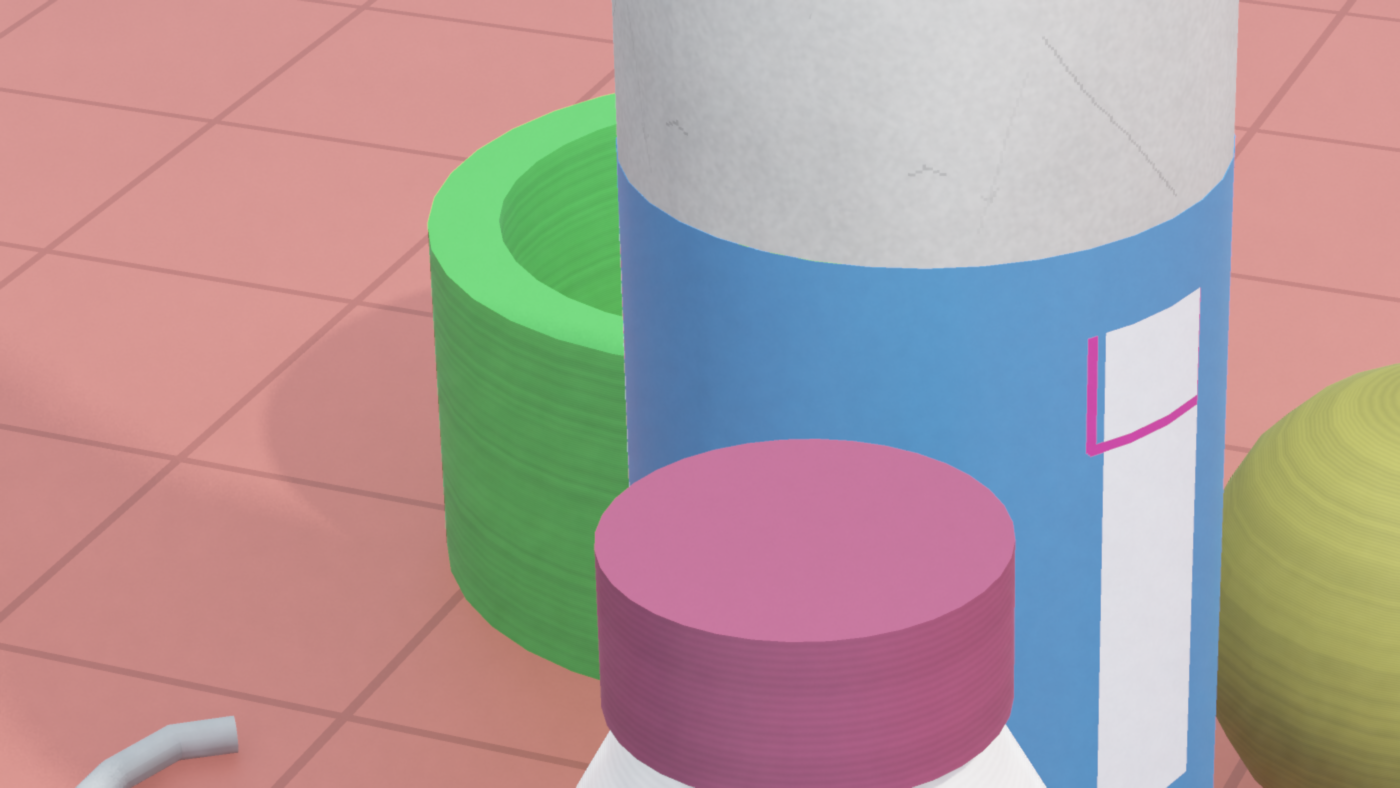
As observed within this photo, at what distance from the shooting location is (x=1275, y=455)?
1.611 ft

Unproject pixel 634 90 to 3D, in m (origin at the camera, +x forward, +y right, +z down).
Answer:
(0.398, -0.006, -0.029)

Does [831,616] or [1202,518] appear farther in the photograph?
[1202,518]

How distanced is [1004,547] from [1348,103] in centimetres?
42.3

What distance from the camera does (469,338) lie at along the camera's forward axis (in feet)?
1.781

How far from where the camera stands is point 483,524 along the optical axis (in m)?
0.554

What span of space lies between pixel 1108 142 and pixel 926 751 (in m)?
0.104

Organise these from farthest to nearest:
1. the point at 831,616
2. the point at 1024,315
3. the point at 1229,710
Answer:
the point at 1229,710
the point at 1024,315
the point at 831,616

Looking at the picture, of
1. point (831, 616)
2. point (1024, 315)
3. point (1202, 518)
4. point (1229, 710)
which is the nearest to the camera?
point (831, 616)

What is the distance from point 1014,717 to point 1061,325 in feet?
0.136

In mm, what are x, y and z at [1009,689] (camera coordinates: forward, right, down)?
(303, 22, 21)

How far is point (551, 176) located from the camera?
0.581m

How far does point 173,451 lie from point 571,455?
0.310ft

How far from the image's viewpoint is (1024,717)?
0.409 m

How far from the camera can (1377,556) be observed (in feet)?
1.552

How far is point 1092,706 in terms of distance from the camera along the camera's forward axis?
41.1cm

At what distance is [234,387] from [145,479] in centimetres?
3.0

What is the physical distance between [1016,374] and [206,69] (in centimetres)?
36.7

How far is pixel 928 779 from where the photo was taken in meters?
0.297

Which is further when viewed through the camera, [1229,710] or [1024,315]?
[1229,710]

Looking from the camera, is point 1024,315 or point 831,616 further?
point 1024,315

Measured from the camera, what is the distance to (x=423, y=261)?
2.175 feet

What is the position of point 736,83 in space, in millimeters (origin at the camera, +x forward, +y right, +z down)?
(384, 3, -28)
